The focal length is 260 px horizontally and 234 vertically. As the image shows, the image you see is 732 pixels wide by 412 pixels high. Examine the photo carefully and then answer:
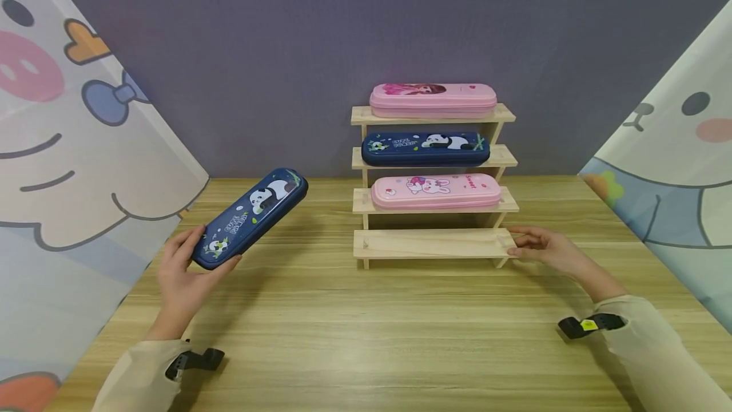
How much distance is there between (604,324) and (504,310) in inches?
5.01

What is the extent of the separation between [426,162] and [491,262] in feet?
0.835

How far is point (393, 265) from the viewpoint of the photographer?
0.503 meters

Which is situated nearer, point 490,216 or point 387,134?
point 387,134

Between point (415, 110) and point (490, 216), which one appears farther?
point (490, 216)

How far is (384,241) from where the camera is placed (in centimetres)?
48.1

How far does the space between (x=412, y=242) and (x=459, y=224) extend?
4.99 inches

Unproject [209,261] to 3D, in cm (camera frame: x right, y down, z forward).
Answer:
(-23.2, 9.0, 37.7)

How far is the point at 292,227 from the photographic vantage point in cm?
57.6

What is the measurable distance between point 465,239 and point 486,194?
0.104m

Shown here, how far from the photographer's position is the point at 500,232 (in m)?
0.488

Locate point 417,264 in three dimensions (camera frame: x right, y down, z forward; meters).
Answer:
(0.097, 0.125, 0.503)

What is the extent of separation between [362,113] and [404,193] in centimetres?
19.4

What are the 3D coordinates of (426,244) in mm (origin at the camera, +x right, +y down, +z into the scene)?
(106, 78, 474)

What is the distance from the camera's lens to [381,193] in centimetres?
43.9

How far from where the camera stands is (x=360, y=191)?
1.634 feet

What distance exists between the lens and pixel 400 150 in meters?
0.435

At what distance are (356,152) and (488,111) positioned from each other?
0.245 m

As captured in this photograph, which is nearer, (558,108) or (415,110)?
(415,110)

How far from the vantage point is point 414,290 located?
18.27 inches

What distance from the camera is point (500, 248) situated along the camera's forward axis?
46.4 cm
